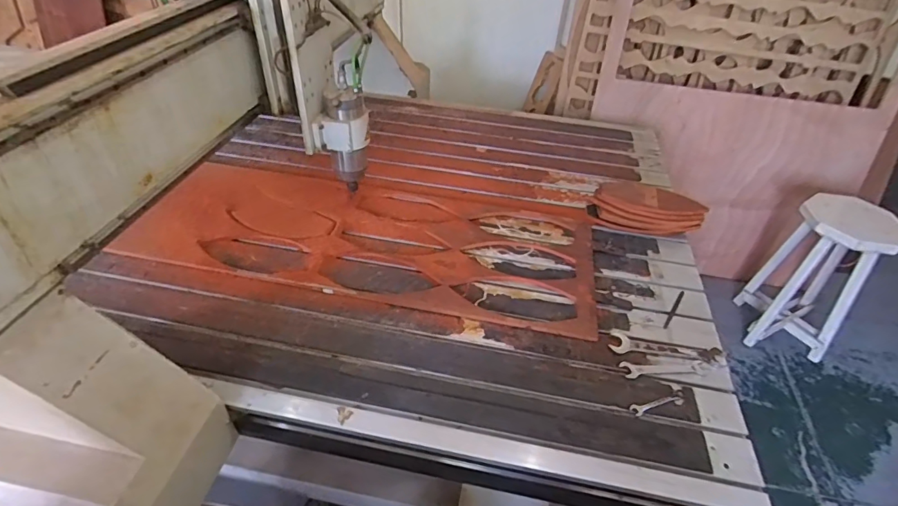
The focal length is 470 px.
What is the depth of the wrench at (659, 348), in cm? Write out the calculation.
Edge pixels: (610, 336), (725, 356)
Physical size across the view ≈ 26.4 cm
Size in the image = √((725 − 610)² + (356 − 336)²) = 117 px
Distance from the camera = focal length × physical size ÷ size in the image = 470 × 26.4 ÷ 117 = 106.1 cm
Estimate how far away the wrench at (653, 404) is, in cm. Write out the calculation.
Edge pixels: (629, 411), (683, 394)
Physical size across the view ≈ 11.4 cm
Size in the image = √((683 − 629)² + (411 − 394)²) = 57 px
Distance from the camera = focal length × physical size ÷ size in the image = 470 × 11.4 ÷ 57 = 94.0 cm
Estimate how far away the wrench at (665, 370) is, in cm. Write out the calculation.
Edge pixels: (620, 367), (713, 367)
Physical size across the view ≈ 20.2 cm
Size in the image = 713 − 620 = 93 px
Distance from the camera = focal length × physical size ÷ size in the image = 470 × 20.2 ÷ 93 = 102.1 cm
